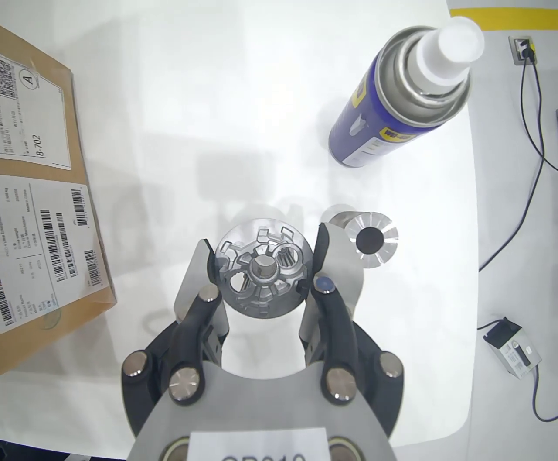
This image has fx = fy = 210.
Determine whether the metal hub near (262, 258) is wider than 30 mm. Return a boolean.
true
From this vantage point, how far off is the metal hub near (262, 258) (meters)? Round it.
around 0.10 m
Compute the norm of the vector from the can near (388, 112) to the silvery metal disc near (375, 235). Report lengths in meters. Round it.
around 0.08 m
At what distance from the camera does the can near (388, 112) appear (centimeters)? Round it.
around 9 cm
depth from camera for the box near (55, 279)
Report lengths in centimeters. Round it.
around 16 cm
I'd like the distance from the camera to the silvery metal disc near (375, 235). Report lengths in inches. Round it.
around 6 in
